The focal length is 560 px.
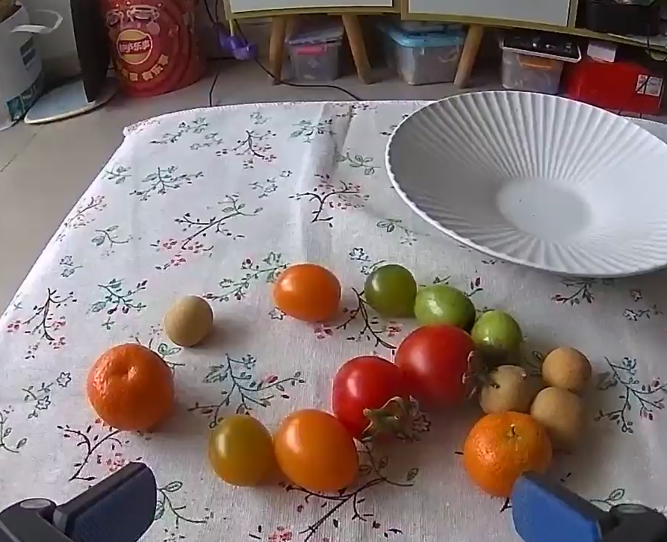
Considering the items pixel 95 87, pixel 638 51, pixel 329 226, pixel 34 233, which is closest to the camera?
pixel 329 226

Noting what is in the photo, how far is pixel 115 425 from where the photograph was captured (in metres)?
0.239

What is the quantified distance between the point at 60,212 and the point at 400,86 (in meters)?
0.813

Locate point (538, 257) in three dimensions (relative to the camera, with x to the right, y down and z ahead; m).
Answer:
(0.105, -0.009, 0.273)

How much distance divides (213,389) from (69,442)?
0.266 ft

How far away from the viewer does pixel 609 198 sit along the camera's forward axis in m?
0.347

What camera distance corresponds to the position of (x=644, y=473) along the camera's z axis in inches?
8.46

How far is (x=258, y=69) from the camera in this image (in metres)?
1.386

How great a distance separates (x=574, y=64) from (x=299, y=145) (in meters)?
1.043

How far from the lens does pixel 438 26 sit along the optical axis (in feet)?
3.981

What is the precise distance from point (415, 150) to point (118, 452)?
0.842ft

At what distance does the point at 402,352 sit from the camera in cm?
24.9

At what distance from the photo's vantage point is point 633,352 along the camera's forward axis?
0.266 metres

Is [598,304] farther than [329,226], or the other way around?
[329,226]

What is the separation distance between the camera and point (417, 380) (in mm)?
238

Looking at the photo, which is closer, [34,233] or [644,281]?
[644,281]

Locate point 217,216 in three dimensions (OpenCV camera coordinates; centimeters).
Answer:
(-7.9, -3.9, 37.6)

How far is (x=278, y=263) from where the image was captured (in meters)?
0.336

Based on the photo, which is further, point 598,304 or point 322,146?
point 322,146

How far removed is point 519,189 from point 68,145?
1168 millimetres

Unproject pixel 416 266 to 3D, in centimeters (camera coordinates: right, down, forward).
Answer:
(4.8, -0.3, 32.3)

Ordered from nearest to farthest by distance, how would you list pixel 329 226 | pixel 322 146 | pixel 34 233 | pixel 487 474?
1. pixel 487 474
2. pixel 329 226
3. pixel 322 146
4. pixel 34 233

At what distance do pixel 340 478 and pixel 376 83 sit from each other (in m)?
1.211
